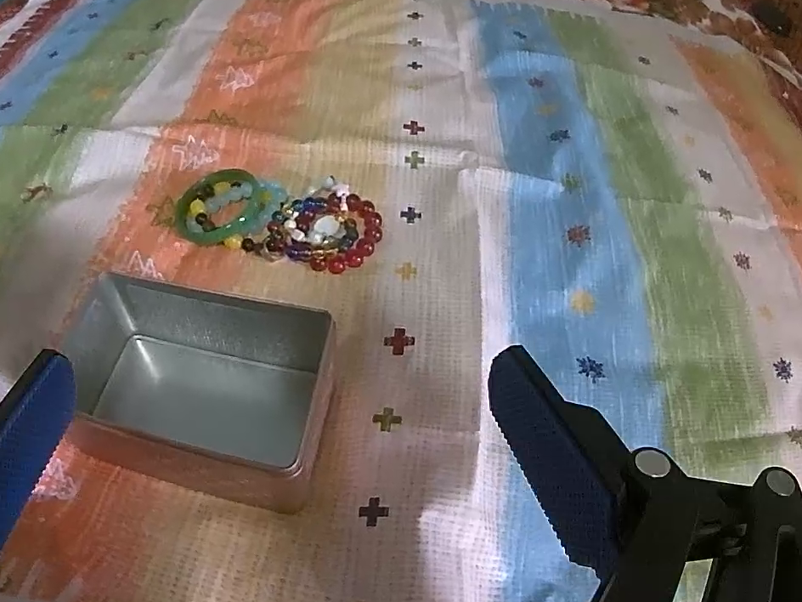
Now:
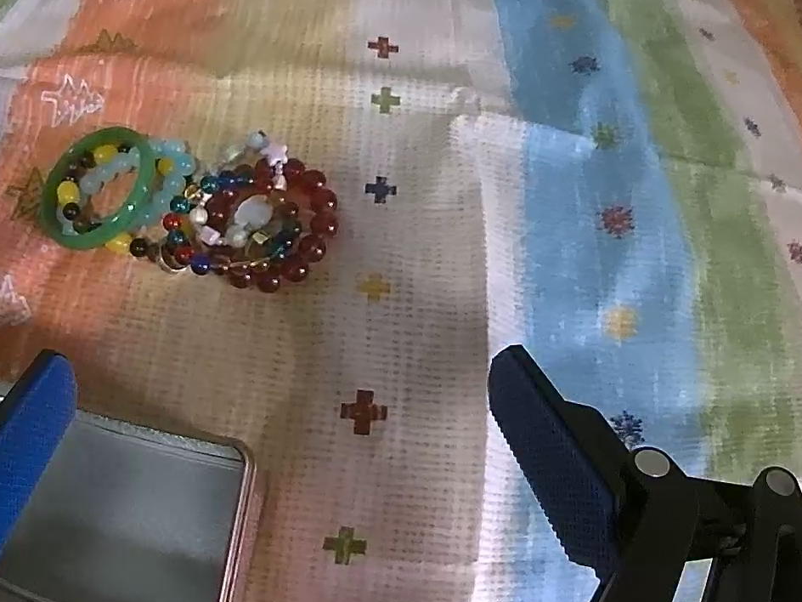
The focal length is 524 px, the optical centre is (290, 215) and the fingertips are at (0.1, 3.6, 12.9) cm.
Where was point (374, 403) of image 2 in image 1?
[406, 335]
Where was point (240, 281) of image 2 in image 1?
[317, 266]
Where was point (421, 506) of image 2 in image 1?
[439, 398]
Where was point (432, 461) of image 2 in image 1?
[446, 371]
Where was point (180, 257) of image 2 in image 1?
[278, 249]
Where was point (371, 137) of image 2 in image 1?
[405, 183]
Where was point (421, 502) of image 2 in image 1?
[439, 395]
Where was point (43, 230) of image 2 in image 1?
[176, 233]
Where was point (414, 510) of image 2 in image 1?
[434, 400]
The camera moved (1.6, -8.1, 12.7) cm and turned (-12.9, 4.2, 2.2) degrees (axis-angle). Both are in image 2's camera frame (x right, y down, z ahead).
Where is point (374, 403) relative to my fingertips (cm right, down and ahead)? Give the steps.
Same point in image 1: (406, 335)
Lens distortion: small
With the camera's turn undone = (406, 335) rotated by (12.9, -4.2, -2.2) degrees = (366, 211)
Parallax in y = 211 - 403 = -192 px
Pixels from centre = 211 - 215 = -4 px
Depth = (focal length · move down - pixels from centre · move ahead) / parallax = (524 · (-8.1) - (-4) · 12.7) / (-192) = (-4244.4 - (-50.8)) / (-192) = -4193.6 / (-192) = 21.8 cm
Right of the camera ≈ 3.7 cm
Down from the camera ≈ 8.3 cm
From the fingertips = (right, down, depth) - fingertips = (3.7, 8.3, 21.8) - (0.1, 3.6, 12.9) = (3.6, 4.7, 8.9) cm
Between the fingers? no
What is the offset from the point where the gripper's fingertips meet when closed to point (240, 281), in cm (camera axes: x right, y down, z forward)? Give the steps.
Same point in image 1: (317, 266)
Lens distortion: small
With the camera's turn undone = (317, 266) rotated by (12.9, -4.2, -2.2) degrees = (278, 147)
Parallax in y = 147 - 281 = -134 px
Pixels from centre = 147 - 215 = -68 px
Depth = (focal length · move down - pixels from centre · move ahead) / parallax = (524 · (-8.1) - (-68) · 12.7) / (-134) = (-4244.4 - (-863.6)) / (-134) = -3380.8 / (-134) = 25.2 cm
Right of the camera = (x - centre x) · depth / focal length = (240 - 290) · 25.2 / 524 = -2.4 cm
Down from the camera = (y - centre y) · depth / focal length = (281 - 215) · 25.2 / 524 = 3.2 cm
From the fingertips = (right, down, depth) - fingertips = (-2.4, 3.2, 25.2) - (0.1, 3.6, 12.9) = (-2.5, -0.4, 12.3) cm
Between the fingers? no
